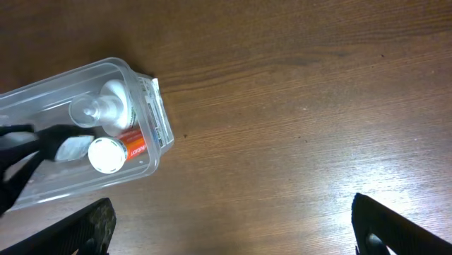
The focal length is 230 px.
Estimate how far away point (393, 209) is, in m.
0.325
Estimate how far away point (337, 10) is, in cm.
29.8
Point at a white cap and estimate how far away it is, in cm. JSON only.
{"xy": [107, 151], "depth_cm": 20.9}
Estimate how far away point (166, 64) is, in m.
0.334
